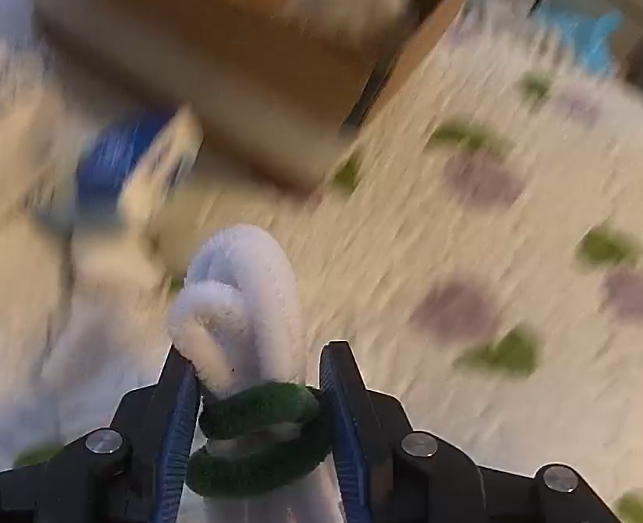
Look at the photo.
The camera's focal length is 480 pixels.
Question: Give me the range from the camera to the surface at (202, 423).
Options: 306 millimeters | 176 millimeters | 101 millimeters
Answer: 101 millimeters

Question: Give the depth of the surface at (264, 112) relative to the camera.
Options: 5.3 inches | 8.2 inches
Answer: 8.2 inches

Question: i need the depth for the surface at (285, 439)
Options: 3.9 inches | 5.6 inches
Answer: 3.9 inches

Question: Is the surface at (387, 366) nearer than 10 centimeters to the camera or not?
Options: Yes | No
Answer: No

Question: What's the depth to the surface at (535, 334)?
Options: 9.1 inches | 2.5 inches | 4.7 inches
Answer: 9.1 inches

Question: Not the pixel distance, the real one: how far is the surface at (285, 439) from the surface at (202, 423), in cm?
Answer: 1.9 centimeters

